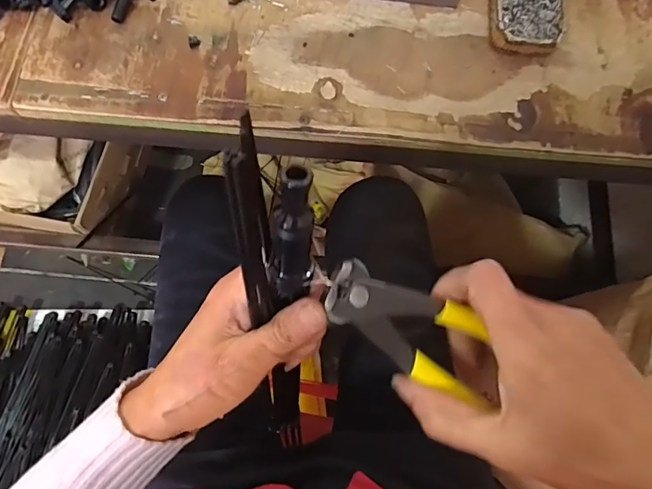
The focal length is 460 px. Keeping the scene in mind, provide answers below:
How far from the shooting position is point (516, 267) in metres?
0.999

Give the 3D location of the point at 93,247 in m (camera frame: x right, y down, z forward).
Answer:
(-0.484, 0.007, 0.928)

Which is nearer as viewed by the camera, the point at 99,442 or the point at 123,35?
the point at 99,442

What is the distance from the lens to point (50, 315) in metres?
0.972

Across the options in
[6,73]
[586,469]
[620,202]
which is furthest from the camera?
[620,202]

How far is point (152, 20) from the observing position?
41.8cm

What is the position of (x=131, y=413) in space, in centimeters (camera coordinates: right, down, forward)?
(-10.8, 9.3, 24.7)

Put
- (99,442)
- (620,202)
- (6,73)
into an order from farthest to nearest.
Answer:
1. (620,202)
2. (6,73)
3. (99,442)

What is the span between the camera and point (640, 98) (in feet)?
1.366

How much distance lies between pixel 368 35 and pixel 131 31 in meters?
0.219

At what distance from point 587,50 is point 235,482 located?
0.514 meters

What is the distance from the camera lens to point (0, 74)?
15.54 inches

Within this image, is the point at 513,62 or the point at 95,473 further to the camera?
the point at 513,62

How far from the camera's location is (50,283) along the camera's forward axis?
1.055 meters

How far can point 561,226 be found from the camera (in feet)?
3.623

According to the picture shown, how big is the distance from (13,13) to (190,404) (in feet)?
1.333

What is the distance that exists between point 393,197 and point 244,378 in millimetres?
290

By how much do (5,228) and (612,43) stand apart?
1.047 metres

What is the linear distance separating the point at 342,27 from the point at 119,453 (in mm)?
391

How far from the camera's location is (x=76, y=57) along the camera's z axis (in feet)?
1.325

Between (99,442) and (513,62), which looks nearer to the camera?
(99,442)

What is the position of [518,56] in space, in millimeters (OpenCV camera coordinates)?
(174, -171, 426)

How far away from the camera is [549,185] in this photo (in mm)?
1130
